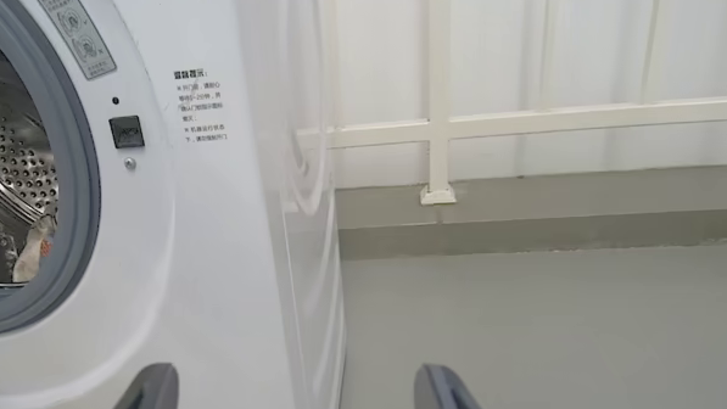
Query: The surface at (11, 231) vs the machine at (230, 274): is the first one nearer the camera?
Result: no
Query: Camera-to-surface at (417, 328) range, in cm? Don't use digits.
Result: ninety-two centimetres
Query: Check whether the distance from the camera to the white railing at (596, 111) exceeds 47 centimetres.
Result: yes
Query: which is deeper the surface at (720, 240) or the surface at (101, 280)
Result: the surface at (720, 240)
Query: I'm checking: the surface at (471, 13) further than 50 centimetres from the camera?
Result: yes
Query: Work out how far the surface at (714, 371) is from the camera's viewpoint. (Unit: cm) Don't use digits.
Result: seventy-nine centimetres
Query: How distant is the surface at (471, 13) from the white railing at (596, 111), in cm? Don't use digits.
Result: twenty-seven centimetres
Query: depth of the surface at (635, 359)
(Unit: cm) Don't use digits.
Result: eighty-two centimetres
